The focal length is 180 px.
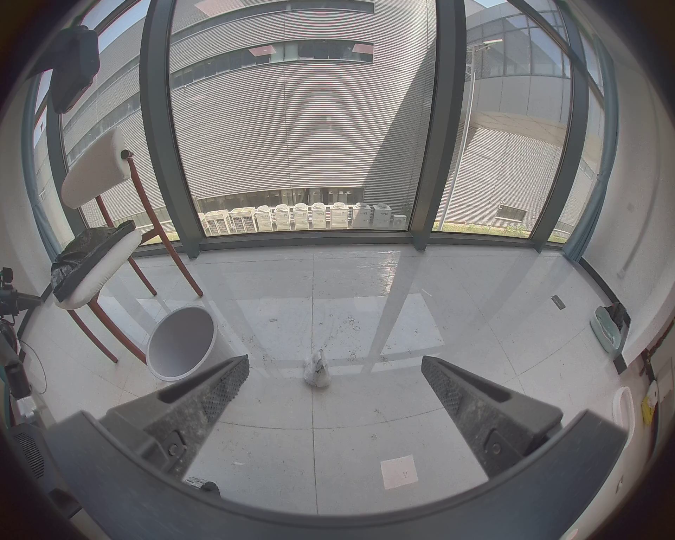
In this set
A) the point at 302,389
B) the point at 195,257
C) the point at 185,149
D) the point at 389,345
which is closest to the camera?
the point at 302,389

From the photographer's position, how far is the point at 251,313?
2.348 feet

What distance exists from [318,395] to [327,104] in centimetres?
119.0

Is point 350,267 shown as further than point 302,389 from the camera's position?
Yes

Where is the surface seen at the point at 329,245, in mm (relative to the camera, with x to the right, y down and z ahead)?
(-30, -162, 1089)

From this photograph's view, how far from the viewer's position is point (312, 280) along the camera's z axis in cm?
86.8

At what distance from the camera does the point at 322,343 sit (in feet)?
2.06

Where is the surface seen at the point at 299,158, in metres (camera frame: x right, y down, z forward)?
(-0.186, -0.588, 0.843)

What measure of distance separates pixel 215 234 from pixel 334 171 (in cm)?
86.9

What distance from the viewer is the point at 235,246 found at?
106.1 cm

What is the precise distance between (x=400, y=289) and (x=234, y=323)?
749 mm

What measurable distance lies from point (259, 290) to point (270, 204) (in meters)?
0.52

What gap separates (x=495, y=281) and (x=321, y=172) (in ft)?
3.90

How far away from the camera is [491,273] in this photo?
910 mm

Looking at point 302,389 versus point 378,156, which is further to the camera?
point 378,156

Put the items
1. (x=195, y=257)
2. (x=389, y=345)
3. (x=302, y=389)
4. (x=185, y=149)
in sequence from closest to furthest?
1. (x=302, y=389)
2. (x=389, y=345)
3. (x=185, y=149)
4. (x=195, y=257)

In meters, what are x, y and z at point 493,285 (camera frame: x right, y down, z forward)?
(0.908, 0.078, 0.830)

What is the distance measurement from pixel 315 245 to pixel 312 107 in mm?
742

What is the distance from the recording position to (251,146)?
77.1 centimetres

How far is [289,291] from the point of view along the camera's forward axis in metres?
0.81

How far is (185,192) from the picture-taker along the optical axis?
83.1 cm

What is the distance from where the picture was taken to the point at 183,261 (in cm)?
98.1

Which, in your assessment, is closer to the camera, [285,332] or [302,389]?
[302,389]
